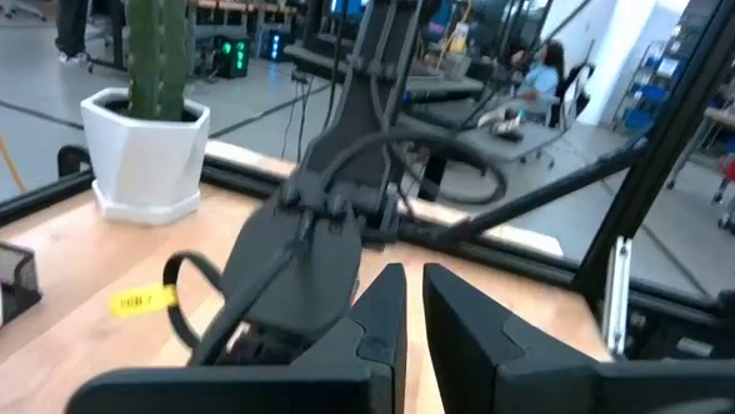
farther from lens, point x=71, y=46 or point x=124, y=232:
point x=71, y=46
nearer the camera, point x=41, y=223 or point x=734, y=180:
point x=41, y=223
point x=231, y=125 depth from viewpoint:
3.45 metres
